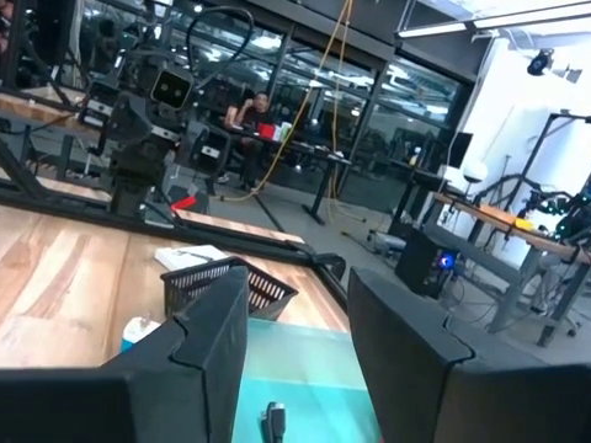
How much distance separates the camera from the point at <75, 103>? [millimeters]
About 1586 mm
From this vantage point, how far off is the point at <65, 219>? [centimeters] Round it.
About 62 cm
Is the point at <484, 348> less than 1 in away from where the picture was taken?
No
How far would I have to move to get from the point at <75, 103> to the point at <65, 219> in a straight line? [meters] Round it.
About 1.21 m
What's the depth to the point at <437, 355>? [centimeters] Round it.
About 7 cm
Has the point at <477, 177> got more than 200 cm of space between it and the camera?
Yes
